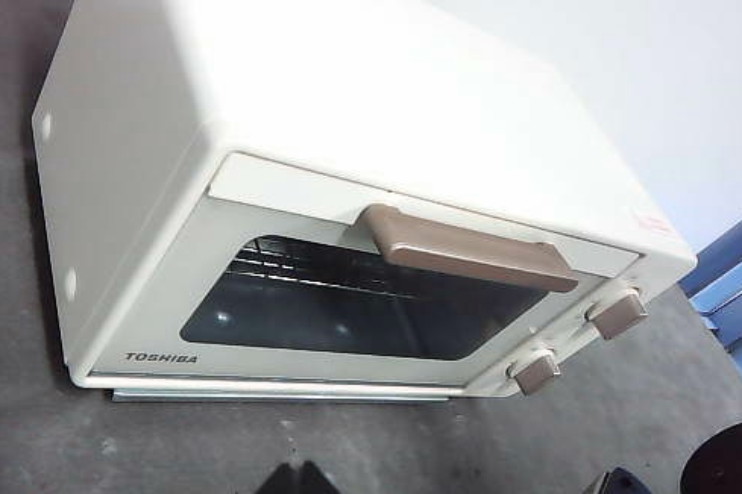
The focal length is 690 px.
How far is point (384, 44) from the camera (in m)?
0.375
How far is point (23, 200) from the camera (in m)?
0.450
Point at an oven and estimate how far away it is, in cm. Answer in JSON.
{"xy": [302, 134], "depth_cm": 27.0}
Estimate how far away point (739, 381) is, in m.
0.936
